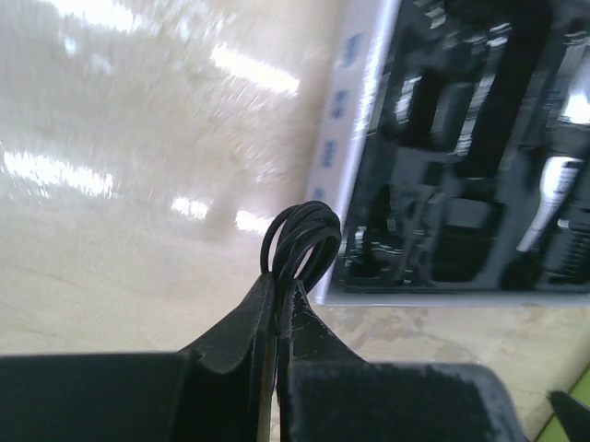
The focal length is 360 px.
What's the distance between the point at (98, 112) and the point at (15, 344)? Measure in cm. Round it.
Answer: Around 17 cm
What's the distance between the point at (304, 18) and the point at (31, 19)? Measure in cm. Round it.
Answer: Around 14 cm
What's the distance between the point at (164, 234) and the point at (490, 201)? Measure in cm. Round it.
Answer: Around 22 cm
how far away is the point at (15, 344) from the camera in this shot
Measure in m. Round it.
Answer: Around 0.24 m
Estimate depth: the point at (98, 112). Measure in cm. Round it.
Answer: Around 20 cm
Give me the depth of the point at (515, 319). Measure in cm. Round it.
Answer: Around 38 cm
